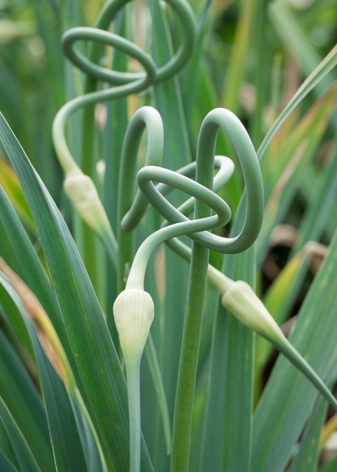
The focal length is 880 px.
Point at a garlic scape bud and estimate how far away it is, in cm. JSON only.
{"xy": [133, 321], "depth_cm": 39.8}
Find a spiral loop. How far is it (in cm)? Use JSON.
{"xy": [200, 190], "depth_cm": 41.0}
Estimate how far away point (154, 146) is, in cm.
46.4
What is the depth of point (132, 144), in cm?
50.3
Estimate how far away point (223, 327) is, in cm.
53.9
